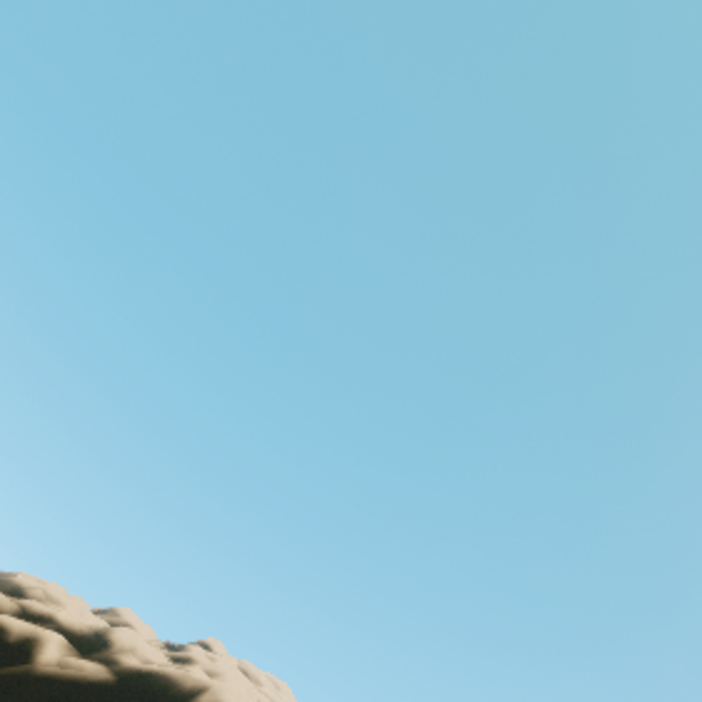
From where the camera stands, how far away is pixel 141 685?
97.1ft

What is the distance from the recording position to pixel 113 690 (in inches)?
1129

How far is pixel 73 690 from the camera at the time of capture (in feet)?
91.7

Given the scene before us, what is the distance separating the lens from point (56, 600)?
32.8 meters

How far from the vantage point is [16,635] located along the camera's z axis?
28459 millimetres

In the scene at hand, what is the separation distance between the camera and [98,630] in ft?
103
